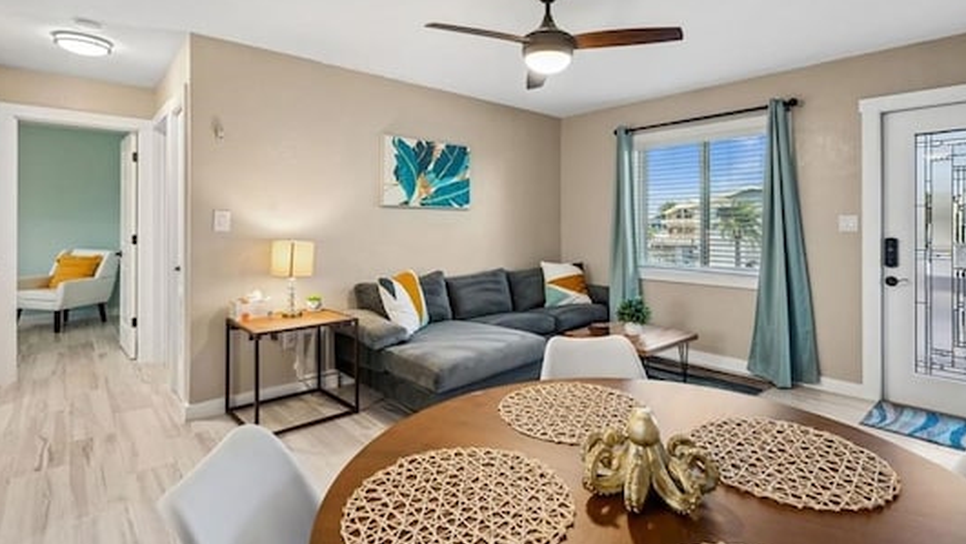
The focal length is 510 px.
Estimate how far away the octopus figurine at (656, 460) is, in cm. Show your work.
Edges: (582, 468), (718, 469)
True size ~ 27.2 cm
Size in pixels = sqrt((718 - 582)**2 + (469 - 468)**2) = 136 px
Distance from the camera = focal length * true size / size in pixels = 510 * 27.2 / 136 = 102.0 cm
